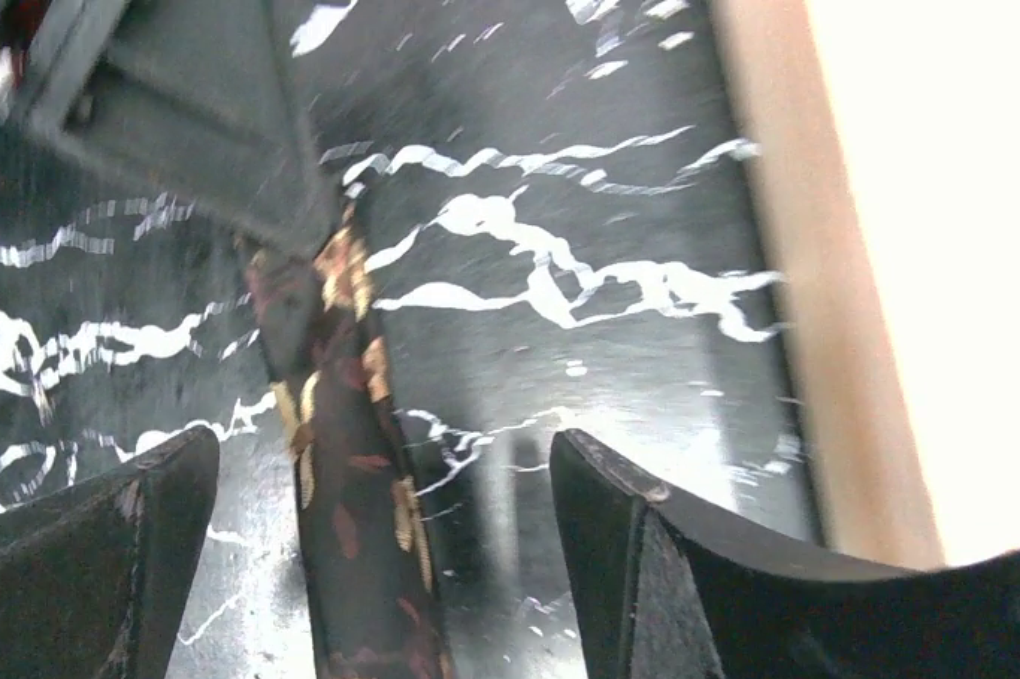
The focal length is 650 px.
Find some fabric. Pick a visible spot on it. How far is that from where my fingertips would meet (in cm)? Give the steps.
Where the fingertips would meet: at (380, 441), depth ~ 14.9 cm
Fabric: at (384, 670), depth ~ 17.9 cm
Forward = object depth - fingertip depth = 17.9 - 14.9 = 3.0 cm
Right of the fingertips ~ -0.1 cm
Down from the fingertips ~ 6.7 cm
Distance = sqrt(forward**2 + right**2 + down**2) = sqrt(3.0**2 + (-0.1)**2 + 6.7**2) = 7.3 cm
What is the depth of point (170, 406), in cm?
20.5
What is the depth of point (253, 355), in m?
0.205
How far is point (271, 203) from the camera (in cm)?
17.3
